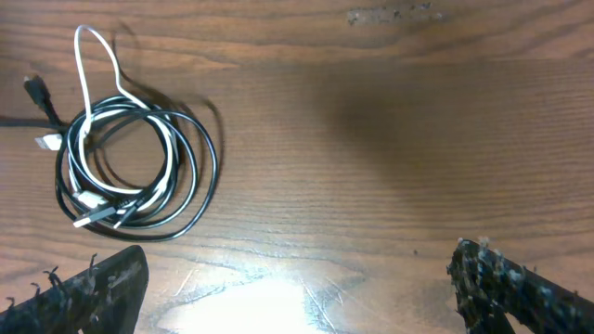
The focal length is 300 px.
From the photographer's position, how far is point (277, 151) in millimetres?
259

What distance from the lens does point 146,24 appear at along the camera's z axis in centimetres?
28.2

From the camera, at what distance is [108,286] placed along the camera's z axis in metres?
0.07

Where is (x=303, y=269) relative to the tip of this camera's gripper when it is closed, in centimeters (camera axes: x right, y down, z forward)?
(0.8, 5.1, 15.3)

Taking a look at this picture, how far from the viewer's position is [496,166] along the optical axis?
242 mm

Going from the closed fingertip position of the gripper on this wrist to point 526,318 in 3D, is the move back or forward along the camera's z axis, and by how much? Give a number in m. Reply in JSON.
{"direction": "back", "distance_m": 0.030}

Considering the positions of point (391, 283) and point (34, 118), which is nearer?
point (391, 283)

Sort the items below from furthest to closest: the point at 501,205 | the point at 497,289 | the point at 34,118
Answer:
1. the point at 34,118
2. the point at 501,205
3. the point at 497,289

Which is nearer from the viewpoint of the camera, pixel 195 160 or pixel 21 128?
pixel 195 160

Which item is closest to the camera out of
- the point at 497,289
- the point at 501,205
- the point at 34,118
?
the point at 497,289

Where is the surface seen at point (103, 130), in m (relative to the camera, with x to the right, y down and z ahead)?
(-0.176, -0.033, 0.276)

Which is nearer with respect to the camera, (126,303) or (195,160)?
(126,303)

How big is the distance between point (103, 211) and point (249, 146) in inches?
5.26

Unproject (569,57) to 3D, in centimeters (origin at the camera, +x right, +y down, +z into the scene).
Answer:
(22.6, -8.9, 24.5)

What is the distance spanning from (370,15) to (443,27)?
62 millimetres

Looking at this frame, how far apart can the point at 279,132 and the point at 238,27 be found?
4.13 inches

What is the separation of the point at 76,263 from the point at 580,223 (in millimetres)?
420

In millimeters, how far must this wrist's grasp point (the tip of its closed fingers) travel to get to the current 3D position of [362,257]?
164

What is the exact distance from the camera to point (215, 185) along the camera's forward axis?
0.26m

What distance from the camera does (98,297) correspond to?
2.79 inches

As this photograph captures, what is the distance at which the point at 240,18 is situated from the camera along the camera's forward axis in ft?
0.90

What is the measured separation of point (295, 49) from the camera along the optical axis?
0.27 meters

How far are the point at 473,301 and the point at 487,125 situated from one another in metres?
0.21

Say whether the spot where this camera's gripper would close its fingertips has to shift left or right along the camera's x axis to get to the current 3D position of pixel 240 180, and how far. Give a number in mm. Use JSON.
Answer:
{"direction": "left", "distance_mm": 46}

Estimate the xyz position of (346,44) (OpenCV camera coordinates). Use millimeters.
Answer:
(46, -106, 263)

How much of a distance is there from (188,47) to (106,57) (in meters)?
0.08

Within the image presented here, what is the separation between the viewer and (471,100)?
0.816 ft
